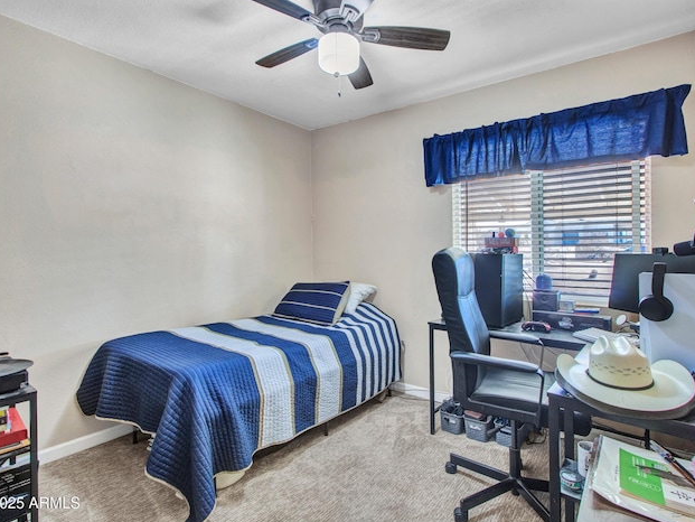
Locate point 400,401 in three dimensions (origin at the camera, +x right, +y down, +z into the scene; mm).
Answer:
(425, 1136, 3000)

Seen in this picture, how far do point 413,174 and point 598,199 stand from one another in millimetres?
1332

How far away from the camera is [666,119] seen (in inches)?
80.8

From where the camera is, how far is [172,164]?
2.70m

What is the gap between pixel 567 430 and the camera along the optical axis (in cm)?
136

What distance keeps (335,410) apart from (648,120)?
8.28 ft

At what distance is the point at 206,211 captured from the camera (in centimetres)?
290

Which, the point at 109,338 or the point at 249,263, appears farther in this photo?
the point at 249,263

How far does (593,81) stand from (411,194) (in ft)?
4.65

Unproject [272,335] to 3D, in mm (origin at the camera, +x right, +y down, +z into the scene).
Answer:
(-505, 500, 2487)

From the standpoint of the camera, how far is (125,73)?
2.44m

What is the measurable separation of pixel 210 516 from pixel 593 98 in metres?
3.18

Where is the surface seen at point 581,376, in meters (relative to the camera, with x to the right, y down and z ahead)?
(0.72, 0.36, 1.14)

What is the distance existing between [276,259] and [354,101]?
5.08 ft

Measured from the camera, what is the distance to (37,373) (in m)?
2.09

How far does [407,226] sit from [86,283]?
2.34 meters

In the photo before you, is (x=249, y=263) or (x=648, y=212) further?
(x=249, y=263)

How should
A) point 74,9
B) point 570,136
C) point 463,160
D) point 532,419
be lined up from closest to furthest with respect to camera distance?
1. point 532,419
2. point 74,9
3. point 570,136
4. point 463,160

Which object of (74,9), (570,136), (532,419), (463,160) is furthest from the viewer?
(463,160)

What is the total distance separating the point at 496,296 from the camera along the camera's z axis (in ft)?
7.60

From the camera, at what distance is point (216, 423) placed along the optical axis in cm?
172

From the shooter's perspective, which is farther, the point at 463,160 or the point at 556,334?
the point at 463,160

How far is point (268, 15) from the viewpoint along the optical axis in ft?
6.37
